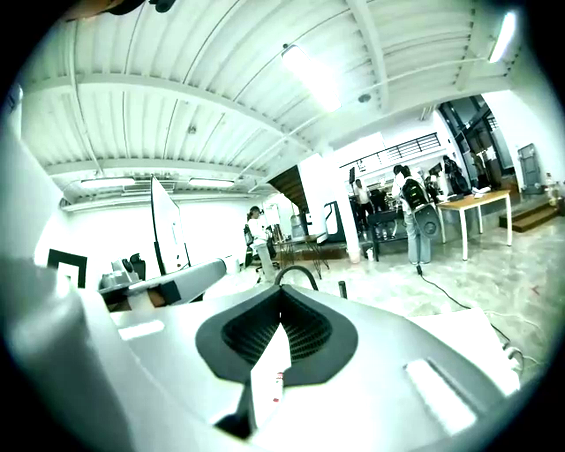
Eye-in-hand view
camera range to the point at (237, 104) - 1.47 m.
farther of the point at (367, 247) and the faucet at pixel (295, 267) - The point at (367, 247).
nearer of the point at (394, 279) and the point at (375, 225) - The point at (394, 279).
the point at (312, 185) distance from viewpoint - 3.56 m.
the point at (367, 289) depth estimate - 1.43 m.
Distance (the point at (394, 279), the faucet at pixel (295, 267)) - 1.70 m.
